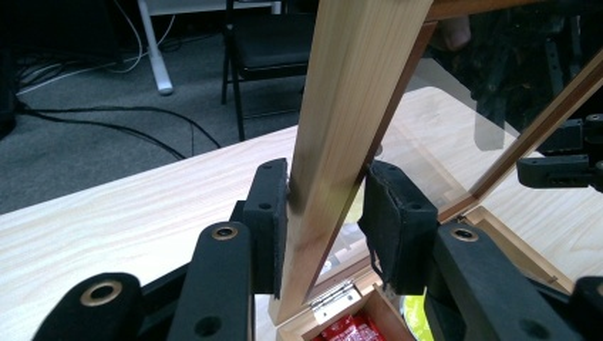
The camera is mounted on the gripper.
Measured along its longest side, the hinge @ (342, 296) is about 3.5 centimeters.
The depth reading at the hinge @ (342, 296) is 22.7 centimeters.
